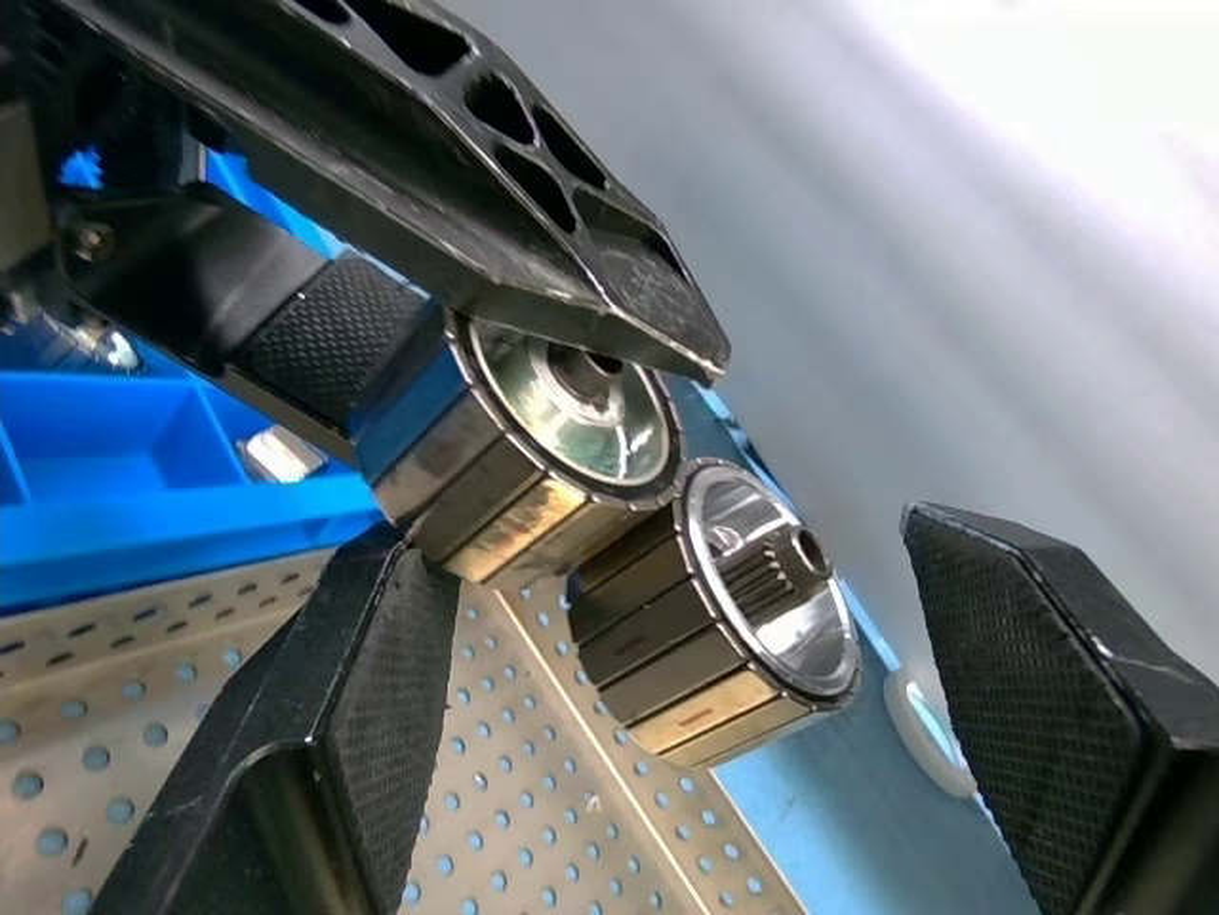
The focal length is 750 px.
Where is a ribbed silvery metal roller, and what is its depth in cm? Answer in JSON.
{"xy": [713, 630], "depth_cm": 9.1}
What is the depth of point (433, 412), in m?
0.077
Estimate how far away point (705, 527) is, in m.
0.098
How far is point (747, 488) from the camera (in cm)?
10.5
